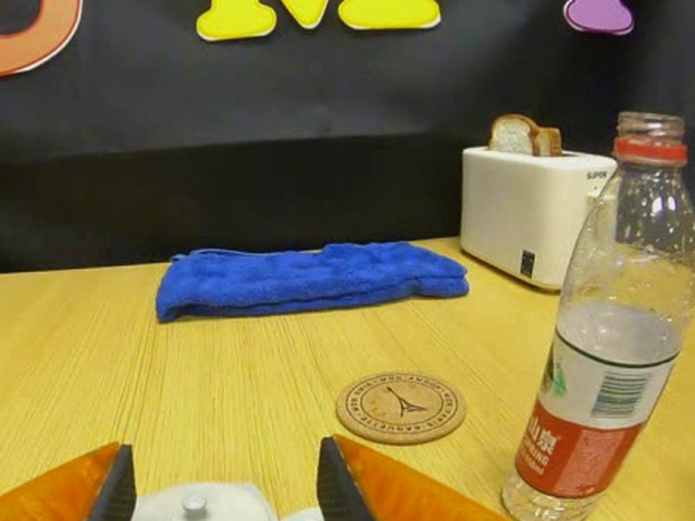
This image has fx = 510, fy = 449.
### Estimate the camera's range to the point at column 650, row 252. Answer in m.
about 0.157 m

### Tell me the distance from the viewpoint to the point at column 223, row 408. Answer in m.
about 0.331 m

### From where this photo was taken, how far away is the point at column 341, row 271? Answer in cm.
about 56.6 cm

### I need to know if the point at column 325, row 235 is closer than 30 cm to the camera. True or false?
false

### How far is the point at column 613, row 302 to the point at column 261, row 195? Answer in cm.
about 54.3 cm

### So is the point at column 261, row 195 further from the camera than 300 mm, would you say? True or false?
true

